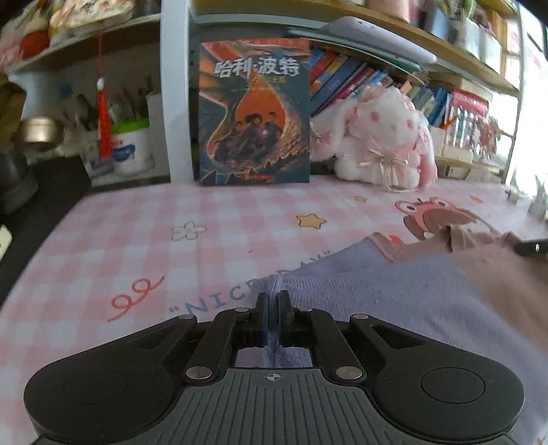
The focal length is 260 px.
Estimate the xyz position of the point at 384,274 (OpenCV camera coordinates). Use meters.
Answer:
(0.103, 0.036, 0.224)

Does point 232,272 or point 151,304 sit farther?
point 232,272

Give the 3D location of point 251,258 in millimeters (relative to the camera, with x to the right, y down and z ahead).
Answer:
(-24, 23, 257)

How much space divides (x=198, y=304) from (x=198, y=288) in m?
0.019

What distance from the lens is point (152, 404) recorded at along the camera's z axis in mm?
44

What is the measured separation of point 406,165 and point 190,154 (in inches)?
14.33

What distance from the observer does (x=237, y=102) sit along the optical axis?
0.347 meters

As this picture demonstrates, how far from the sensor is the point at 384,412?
43 millimetres

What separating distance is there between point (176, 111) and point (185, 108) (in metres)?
0.015

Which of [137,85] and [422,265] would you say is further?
[137,85]

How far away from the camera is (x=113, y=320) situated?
163 millimetres

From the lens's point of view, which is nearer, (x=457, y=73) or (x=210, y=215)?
(x=210, y=215)

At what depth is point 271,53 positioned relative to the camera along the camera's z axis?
323mm

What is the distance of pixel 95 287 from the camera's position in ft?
0.615

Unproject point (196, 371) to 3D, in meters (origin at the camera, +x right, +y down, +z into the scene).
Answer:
(-0.021, 0.036, 0.059)

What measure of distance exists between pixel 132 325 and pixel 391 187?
1.409ft

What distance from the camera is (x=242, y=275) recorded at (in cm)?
23.4

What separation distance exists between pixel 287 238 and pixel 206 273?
0.354ft

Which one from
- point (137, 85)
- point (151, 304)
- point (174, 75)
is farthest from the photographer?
point (137, 85)

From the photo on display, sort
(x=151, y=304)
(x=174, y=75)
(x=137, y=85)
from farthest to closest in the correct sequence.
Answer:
(x=137, y=85) > (x=174, y=75) > (x=151, y=304)

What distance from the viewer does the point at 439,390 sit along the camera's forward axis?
45mm

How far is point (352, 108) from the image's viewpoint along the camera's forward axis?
0.404 meters

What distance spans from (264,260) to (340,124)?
0.953 ft
